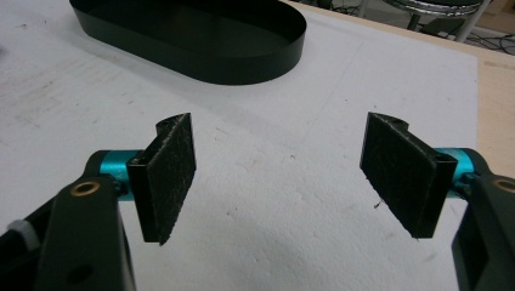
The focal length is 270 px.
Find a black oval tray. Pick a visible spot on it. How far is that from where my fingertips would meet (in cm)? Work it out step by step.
Where the fingertips would meet: at (278, 160), depth ≈ 11.2 cm
Black oval tray: at (230, 41), depth ≈ 30.9 cm
Ahead = object depth − fingertip depth = 30.9 − 11.2 = 19.7 cm
Right of the fingertips ≈ -4.1 cm
Down from the fingertips ≈ -12.8 cm
Distance = √(ahead² + right² + down²) = √(19.7² + (-4.1)² + (-12.8)²) = 23.8 cm
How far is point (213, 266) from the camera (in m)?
0.14
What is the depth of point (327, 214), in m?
0.17
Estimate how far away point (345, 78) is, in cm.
26.7
